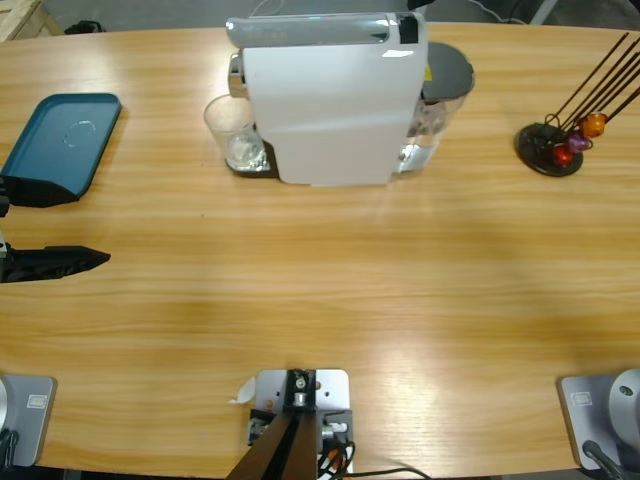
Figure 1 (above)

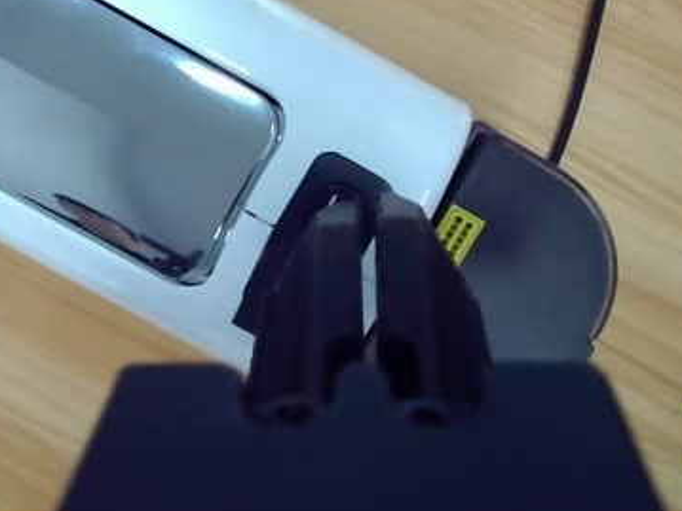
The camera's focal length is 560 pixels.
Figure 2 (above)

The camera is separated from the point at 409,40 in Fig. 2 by 13.1 in.
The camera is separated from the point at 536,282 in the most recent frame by 7.1 in.
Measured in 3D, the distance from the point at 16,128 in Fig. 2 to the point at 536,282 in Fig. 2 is 6.0 in.
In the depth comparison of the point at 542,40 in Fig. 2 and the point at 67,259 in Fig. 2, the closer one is the point at 67,259 in Fig. 2.
